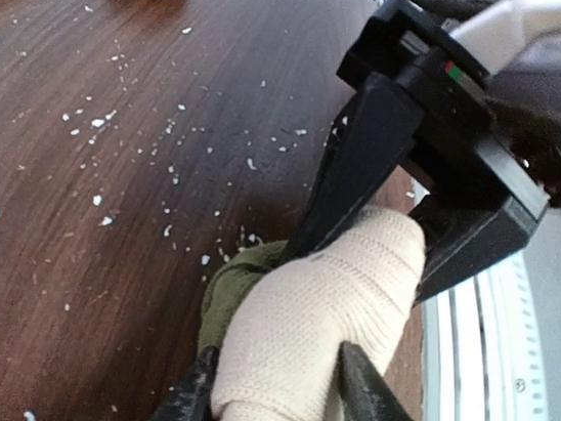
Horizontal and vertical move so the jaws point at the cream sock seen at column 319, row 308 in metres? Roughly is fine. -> right by 0.01 m and up by 0.02 m
